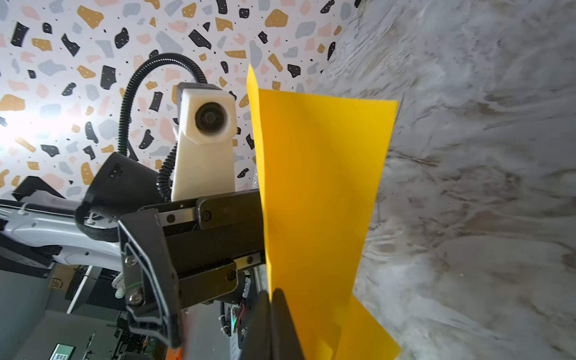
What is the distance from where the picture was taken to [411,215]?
0.823 ft

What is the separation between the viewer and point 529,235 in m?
0.17

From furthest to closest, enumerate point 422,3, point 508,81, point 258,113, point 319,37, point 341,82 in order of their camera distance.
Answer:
point 319,37 > point 341,82 > point 422,3 > point 508,81 > point 258,113

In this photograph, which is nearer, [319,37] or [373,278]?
[373,278]

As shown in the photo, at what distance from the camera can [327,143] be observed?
0.09 meters

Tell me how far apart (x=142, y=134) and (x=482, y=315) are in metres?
0.74

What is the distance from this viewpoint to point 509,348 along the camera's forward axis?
0.16m

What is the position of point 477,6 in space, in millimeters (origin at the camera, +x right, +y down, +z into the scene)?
(219, -189, 275)

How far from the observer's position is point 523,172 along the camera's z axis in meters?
0.19

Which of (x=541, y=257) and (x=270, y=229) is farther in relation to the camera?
(x=541, y=257)

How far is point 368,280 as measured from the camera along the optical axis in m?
0.26

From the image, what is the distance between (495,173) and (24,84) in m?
0.90

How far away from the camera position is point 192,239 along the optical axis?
0.528ft

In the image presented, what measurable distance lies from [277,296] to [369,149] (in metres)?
0.06

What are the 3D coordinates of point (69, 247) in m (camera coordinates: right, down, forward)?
(-0.334, 0.096, 0.331)

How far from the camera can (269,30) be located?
597 millimetres

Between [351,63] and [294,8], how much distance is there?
25.2 cm

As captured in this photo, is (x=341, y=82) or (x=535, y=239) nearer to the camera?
(x=535, y=239)

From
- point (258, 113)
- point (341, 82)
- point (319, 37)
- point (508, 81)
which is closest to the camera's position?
point (258, 113)

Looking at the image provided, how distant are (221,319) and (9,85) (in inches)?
28.95

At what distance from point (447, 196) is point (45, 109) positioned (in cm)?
85.4

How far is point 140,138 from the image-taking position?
62.4 cm

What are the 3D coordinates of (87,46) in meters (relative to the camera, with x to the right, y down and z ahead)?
(-0.493, -0.307, 0.516)
